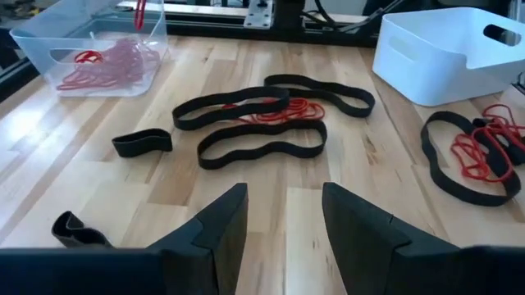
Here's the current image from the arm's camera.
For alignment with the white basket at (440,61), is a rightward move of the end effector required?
Yes

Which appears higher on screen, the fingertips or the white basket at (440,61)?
The white basket at (440,61)

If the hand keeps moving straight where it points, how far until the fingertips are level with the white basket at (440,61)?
Around 23.6 centimetres

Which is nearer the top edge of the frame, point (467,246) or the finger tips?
The finger tips

